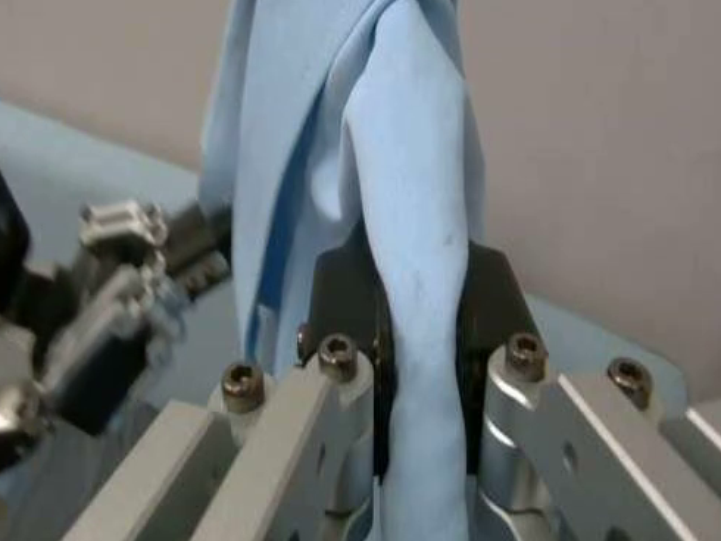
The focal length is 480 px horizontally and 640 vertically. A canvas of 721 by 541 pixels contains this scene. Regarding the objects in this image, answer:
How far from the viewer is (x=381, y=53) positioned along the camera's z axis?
0.121m

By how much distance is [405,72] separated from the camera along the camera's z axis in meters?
0.119

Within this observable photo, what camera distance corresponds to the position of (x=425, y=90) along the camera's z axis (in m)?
0.119

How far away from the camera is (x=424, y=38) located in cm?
12.2

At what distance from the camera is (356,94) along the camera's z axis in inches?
4.80

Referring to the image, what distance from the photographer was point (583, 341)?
660 mm

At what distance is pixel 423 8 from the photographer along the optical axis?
0.128 metres

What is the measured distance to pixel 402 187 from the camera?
115mm
